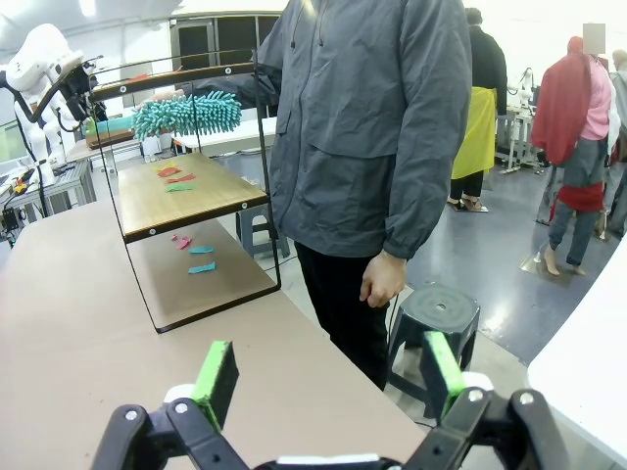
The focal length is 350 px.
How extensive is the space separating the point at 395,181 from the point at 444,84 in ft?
0.568

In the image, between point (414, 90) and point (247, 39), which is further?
point (247, 39)

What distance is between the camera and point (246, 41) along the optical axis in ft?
21.848

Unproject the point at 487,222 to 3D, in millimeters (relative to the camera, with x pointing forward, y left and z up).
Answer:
(2734, -1465, 184)

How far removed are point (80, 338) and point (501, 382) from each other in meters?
1.540

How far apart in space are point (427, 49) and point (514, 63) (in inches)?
236.61

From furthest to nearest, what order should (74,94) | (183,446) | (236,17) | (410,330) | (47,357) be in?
(236,17)
(410,330)
(74,94)
(47,357)
(183,446)

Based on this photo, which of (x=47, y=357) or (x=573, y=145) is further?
(x=573, y=145)

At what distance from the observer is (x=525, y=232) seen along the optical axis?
8.403ft

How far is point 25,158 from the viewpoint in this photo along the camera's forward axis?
234.2cm

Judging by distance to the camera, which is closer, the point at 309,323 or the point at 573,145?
the point at 309,323

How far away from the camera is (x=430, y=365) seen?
0.388 feet

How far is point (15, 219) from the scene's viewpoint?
175.8 centimetres

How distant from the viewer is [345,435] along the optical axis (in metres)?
0.329

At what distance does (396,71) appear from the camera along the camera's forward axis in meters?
0.513

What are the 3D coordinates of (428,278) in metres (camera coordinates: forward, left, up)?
(2.085, -0.705, -0.209)

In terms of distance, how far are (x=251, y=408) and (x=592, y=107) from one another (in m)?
2.193

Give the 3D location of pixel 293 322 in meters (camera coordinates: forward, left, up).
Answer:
(0.498, 0.029, -0.112)

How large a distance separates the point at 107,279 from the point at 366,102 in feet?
1.905

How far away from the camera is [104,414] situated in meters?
0.340

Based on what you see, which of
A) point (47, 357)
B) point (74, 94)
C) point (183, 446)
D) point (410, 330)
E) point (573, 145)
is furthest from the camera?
point (573, 145)

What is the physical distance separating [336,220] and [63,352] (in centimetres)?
52.7

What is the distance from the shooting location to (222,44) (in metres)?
6.386
